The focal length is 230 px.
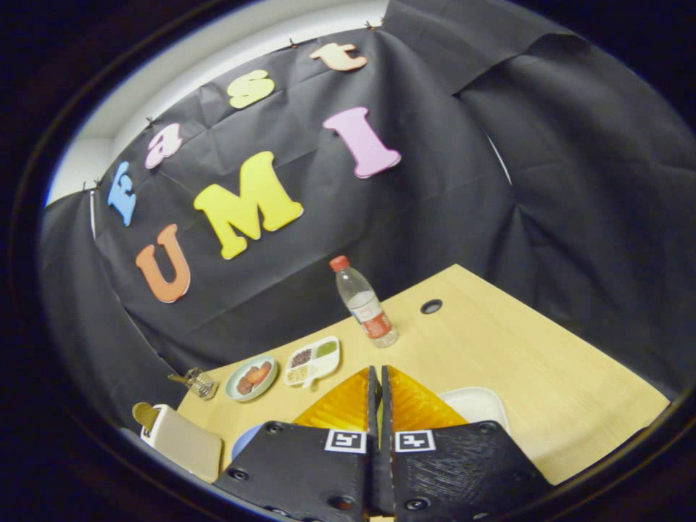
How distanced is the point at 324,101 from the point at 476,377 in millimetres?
1023

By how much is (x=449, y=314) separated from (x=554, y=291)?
2.281 feet

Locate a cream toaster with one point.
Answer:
[183, 438]

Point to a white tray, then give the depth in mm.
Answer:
(480, 406), 201 mm

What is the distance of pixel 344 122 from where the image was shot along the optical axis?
2.289 feet

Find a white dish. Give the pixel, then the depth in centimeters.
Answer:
(313, 360), 51.7 centimeters

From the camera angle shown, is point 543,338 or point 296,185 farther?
point 296,185

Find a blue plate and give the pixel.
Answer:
(243, 438)

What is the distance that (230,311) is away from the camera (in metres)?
0.81

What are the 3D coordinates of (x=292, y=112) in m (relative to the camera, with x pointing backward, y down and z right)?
(-0.686, -0.633, -0.242)

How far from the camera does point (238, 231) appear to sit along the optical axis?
2.554 ft

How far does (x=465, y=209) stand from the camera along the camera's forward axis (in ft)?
2.54

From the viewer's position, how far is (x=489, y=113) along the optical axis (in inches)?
21.04

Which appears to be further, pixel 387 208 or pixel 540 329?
pixel 387 208

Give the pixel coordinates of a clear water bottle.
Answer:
(366, 303)

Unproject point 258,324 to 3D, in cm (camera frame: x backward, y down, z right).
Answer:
(-82.6, 27.3, -35.5)

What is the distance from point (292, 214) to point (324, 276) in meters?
0.27

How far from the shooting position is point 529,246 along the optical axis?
754 millimetres

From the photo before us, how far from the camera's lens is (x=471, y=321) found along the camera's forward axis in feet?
1.30

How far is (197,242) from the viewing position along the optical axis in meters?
0.77

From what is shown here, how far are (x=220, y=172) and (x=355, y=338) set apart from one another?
2.649ft

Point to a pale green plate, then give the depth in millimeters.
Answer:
(251, 378), 533 millimeters

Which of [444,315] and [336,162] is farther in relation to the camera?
[336,162]
